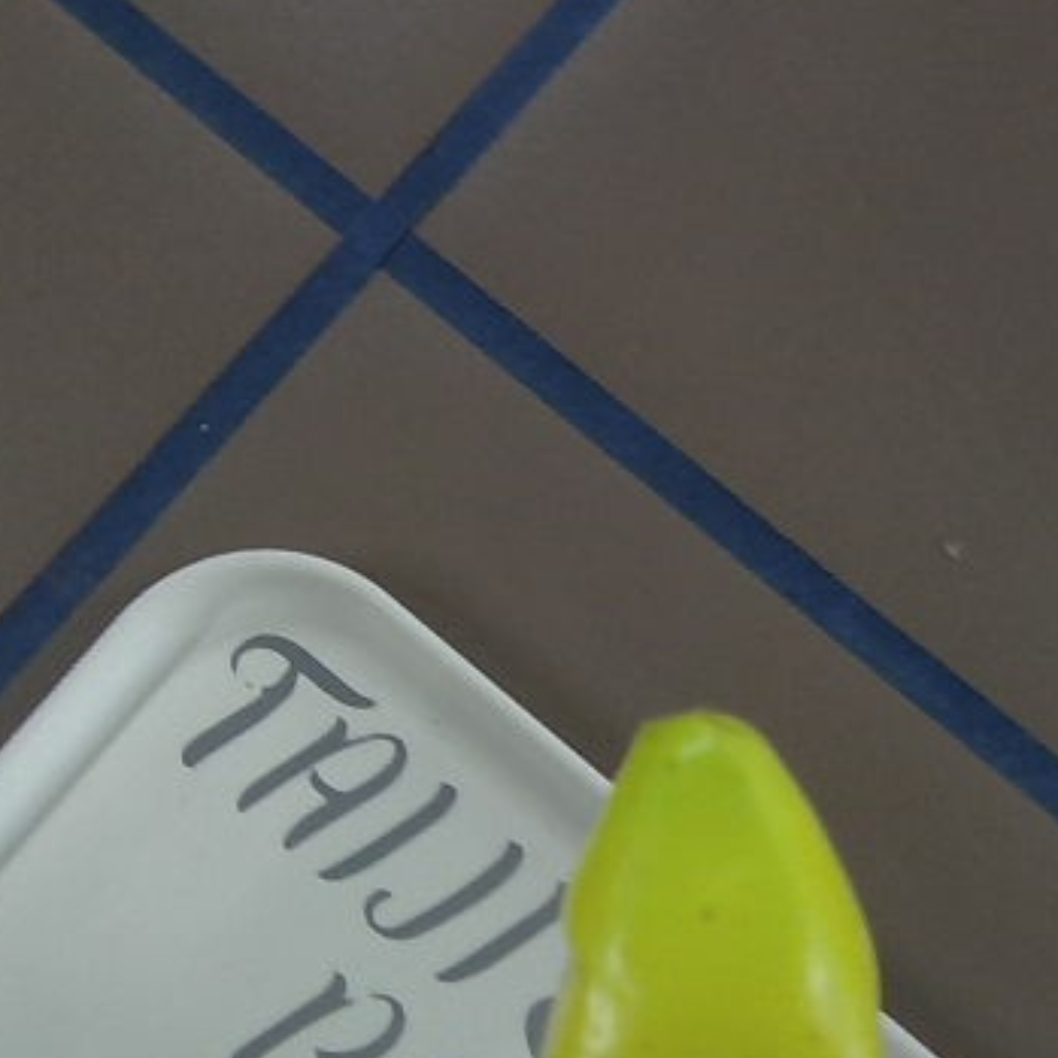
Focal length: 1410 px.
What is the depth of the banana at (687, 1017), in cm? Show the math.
True size ~ 3.0 cm
Edges: (553, 1017), (877, 1017)
Size in the image = 877 - 553 = 324 px
Distance = focal length * true size / size in the image = 1410 * 3.0 / 324 = 13.1 cm
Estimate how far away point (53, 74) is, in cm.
28.7
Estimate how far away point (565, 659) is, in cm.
27.2
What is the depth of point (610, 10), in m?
0.293
